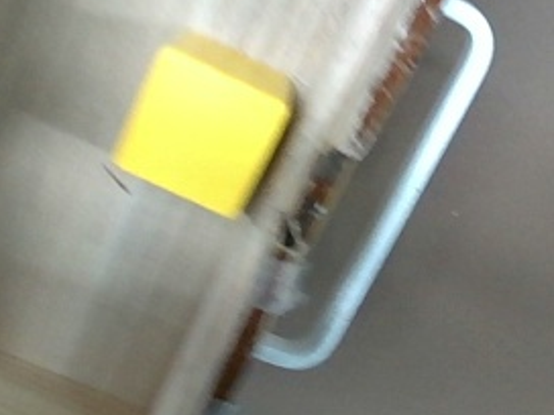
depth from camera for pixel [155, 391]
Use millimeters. About 373mm.
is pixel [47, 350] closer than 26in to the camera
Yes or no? Yes.
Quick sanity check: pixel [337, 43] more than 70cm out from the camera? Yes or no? No.
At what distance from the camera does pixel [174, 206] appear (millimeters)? About 344mm.
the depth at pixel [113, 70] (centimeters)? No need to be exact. About 32cm.
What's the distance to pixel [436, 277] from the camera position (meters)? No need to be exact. About 0.48m.
